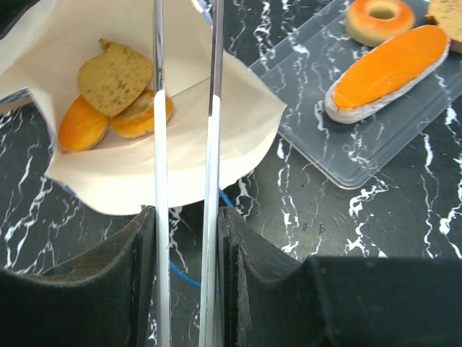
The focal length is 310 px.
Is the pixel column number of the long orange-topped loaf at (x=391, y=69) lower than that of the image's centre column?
No.
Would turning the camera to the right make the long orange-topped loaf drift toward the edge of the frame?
No.
